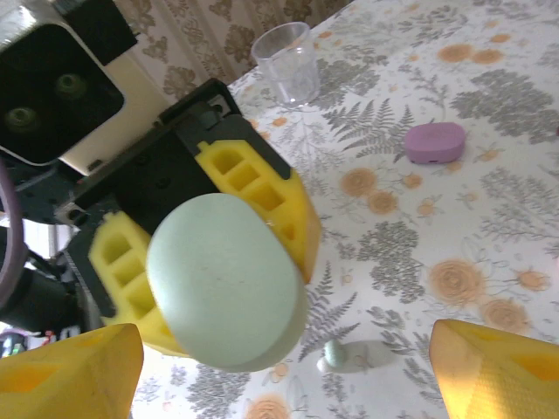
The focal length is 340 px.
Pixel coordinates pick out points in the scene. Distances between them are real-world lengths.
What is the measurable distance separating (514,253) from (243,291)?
0.28 metres

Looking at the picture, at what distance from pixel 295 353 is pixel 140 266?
215mm

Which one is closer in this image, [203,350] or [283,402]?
[203,350]

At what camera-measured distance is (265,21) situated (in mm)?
667

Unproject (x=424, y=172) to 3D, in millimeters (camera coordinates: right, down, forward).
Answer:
(151, -39, 359)

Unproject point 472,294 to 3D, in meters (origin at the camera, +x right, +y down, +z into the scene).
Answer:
(0.155, 0.069, 0.274)

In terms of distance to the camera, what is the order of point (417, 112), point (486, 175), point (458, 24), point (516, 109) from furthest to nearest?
point (458, 24) > point (417, 112) > point (516, 109) > point (486, 175)

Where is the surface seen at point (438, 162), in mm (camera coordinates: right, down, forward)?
(165, -49, 360)

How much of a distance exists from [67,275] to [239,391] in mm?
306

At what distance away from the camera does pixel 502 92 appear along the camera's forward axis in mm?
384

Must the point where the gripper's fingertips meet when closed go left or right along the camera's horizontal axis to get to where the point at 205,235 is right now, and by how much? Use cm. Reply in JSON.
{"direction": "left", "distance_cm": 2.5}

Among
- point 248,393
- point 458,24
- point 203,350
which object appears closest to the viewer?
point 203,350

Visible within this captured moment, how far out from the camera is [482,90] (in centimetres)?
39.7

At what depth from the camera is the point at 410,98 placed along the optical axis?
16.98 inches

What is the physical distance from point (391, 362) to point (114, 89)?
0.866 ft

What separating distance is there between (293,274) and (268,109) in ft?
1.54

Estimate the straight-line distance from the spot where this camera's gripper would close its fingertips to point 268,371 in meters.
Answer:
0.23

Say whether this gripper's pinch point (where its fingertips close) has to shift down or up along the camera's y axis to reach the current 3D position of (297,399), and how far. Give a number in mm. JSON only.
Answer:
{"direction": "down", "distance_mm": 119}

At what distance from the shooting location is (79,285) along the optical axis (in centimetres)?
43.9

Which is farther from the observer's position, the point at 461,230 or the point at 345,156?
the point at 345,156

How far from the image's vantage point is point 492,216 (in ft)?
1.00

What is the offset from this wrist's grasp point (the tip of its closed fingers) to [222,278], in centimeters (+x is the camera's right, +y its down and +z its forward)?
(-1.8, -1.6, 0.4)

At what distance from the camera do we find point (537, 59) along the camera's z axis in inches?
15.49

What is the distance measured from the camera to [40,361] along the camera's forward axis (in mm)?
71

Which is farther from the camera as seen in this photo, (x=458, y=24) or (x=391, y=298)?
(x=458, y=24)

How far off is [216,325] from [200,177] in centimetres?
8.6

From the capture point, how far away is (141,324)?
0.367ft
